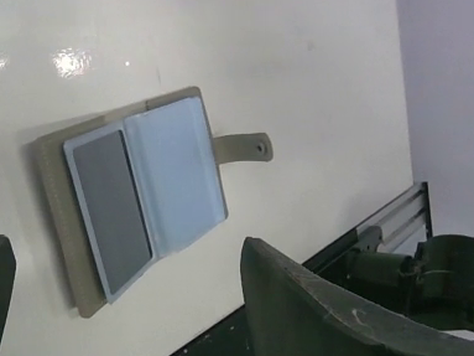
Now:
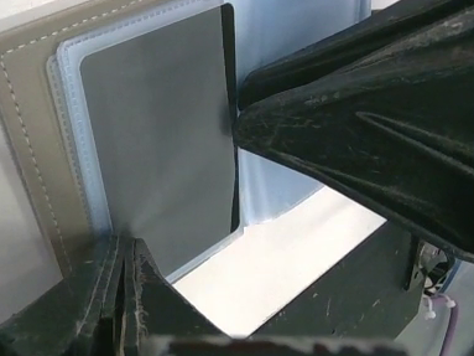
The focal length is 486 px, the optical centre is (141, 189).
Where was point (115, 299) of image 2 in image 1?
on the gripper
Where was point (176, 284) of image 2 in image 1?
[122, 288]
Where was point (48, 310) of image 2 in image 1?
on the gripper
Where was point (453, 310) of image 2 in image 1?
out of view
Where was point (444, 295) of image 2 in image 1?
out of view
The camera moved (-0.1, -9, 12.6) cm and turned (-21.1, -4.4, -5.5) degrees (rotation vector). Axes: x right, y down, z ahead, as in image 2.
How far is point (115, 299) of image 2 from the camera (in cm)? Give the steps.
Same point in image 1: it moves with the camera, so can't triangulate
Depth ≈ 9.6 cm
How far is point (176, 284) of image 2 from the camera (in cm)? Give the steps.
Same point in image 1: (122, 288)
Lens distortion: small
With the camera's turn undone = (122, 288) rotated by (21.1, 4.4, 5.5) degrees = (159, 107)
Shift in y = 107 - 284 = -177 px
Pixels from centre = 107 - 189 = -82 px
Depth = (focal length * move down - pixels from centre * move ahead) / shift = (486 * (-9) - (-82) * 12.6) / (-177) = (-4374 - (-1033.2)) / (-177) = -3340.8 / (-177) = 18.9 cm
